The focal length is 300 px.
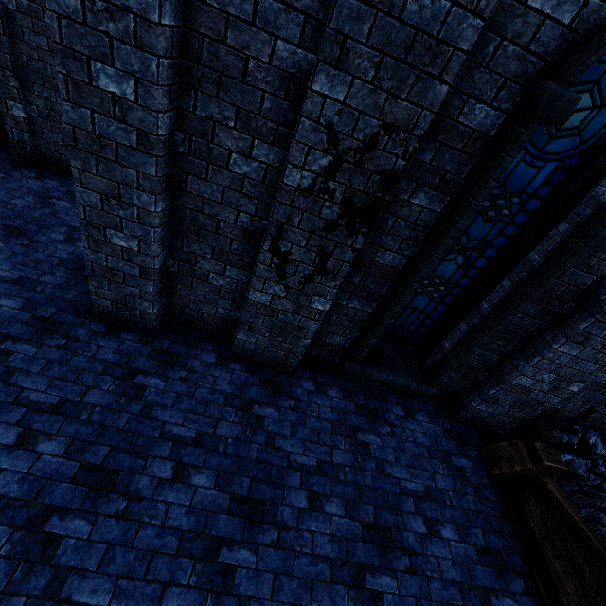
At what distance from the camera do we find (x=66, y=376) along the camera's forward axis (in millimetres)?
3488

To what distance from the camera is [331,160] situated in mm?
2621

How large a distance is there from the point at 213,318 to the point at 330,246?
2.16 metres

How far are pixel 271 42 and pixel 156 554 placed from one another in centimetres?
441

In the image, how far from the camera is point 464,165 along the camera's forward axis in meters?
2.82

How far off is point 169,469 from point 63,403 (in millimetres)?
1364

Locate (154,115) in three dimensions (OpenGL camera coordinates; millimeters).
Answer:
(-1227, 1557, -2510)

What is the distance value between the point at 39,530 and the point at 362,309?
12.5 feet

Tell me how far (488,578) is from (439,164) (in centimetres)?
454

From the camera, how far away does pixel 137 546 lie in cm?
268

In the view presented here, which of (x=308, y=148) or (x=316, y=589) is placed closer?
(x=308, y=148)

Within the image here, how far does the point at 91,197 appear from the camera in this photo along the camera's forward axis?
303cm

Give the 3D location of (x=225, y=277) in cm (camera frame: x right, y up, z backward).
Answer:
(-99, 32, -389)

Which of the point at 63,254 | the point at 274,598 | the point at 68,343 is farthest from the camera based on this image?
the point at 63,254

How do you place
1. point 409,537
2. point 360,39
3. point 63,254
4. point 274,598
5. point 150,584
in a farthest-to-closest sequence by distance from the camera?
point 63,254
point 409,537
point 274,598
point 150,584
point 360,39

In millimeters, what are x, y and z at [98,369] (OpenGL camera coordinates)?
(-2476, -806, -3660)

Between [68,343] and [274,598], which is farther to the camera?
[68,343]

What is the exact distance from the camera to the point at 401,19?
2025 millimetres

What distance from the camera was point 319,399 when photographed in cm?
441

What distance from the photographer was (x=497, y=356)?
4395 millimetres

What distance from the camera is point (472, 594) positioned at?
3.28m

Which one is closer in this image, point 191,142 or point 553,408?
point 191,142

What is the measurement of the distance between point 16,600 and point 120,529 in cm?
70
